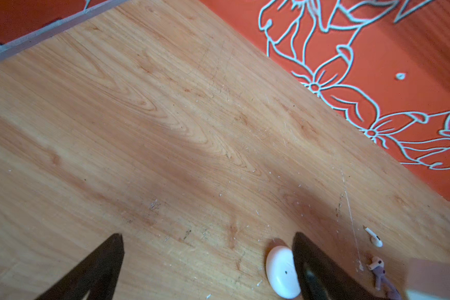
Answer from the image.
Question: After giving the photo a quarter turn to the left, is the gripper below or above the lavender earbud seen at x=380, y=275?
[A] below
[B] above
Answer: [A]

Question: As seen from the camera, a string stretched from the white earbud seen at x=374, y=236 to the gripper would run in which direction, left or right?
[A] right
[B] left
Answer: [B]

